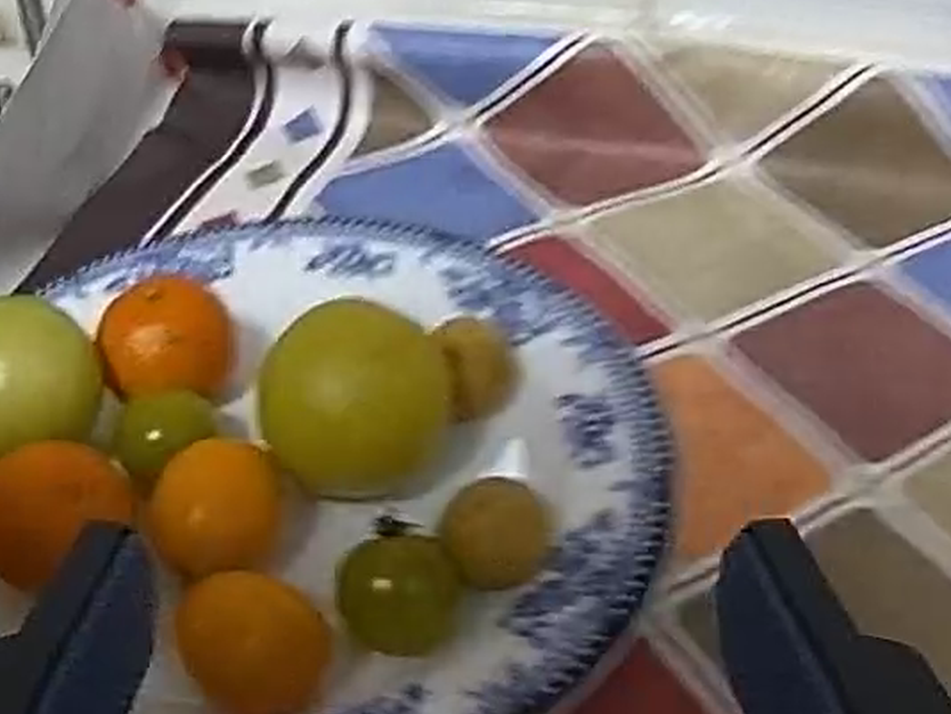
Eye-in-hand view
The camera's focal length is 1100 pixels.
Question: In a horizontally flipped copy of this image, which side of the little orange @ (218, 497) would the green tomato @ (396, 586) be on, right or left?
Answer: left

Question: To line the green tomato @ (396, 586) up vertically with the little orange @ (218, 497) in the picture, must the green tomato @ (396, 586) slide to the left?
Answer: yes

